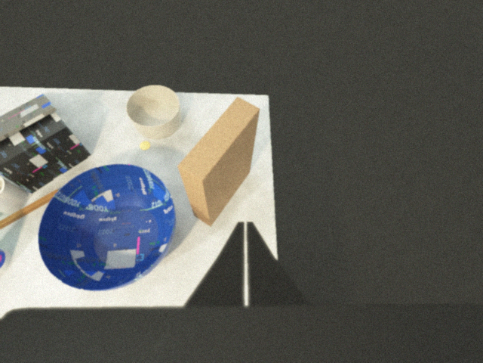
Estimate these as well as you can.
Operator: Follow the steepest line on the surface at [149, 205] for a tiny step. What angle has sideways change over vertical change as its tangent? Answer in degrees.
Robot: 50
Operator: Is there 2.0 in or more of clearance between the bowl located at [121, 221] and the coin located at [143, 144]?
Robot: yes
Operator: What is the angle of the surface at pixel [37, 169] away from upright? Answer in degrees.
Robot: 0
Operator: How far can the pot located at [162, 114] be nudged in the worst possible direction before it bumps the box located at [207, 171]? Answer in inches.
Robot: 6.2
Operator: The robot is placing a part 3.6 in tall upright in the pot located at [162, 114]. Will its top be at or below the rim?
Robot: no
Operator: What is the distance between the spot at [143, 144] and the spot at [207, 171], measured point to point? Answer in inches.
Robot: 12.8
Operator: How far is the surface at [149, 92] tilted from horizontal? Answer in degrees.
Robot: 88
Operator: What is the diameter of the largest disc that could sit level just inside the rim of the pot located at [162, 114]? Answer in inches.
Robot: 4.6
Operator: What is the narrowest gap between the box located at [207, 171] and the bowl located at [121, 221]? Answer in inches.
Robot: 1.1
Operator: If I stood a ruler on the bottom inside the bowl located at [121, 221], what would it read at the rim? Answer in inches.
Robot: 3.7
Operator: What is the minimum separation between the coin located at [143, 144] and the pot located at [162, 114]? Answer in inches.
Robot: 0.3
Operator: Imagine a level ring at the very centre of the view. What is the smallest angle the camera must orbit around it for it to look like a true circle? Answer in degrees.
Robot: 26
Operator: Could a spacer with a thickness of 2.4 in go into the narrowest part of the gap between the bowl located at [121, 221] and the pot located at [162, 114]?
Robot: yes
